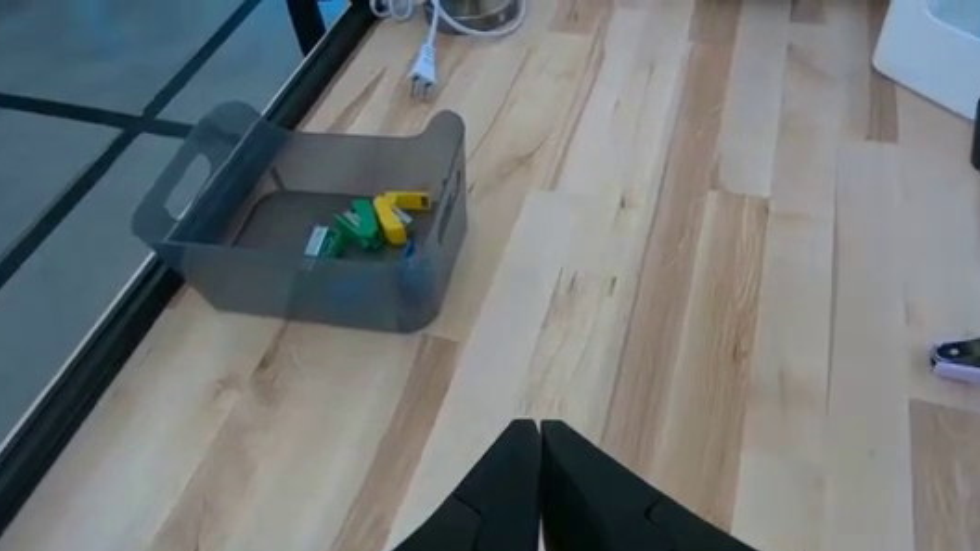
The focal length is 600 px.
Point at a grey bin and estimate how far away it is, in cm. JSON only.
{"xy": [288, 175], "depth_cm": 48.6}
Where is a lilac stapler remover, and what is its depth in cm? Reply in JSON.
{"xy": [960, 358], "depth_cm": 34.8}
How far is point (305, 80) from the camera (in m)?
0.557
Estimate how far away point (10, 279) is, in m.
1.685
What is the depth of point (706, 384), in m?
0.364
